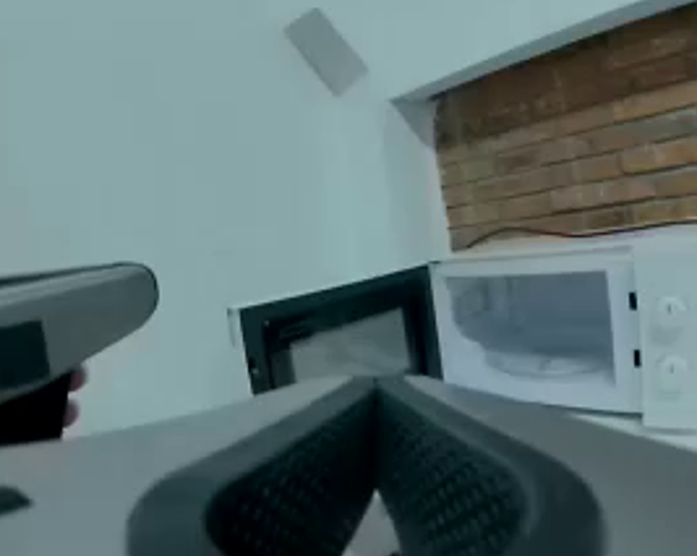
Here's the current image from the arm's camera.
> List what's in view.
Microwave, gripper fingers, brick wall, cable, fingertips, grey device
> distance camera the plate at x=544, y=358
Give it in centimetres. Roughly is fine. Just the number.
67
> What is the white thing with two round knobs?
Microwave
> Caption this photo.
A gripper's view of an open white microwave beside a brick wall.
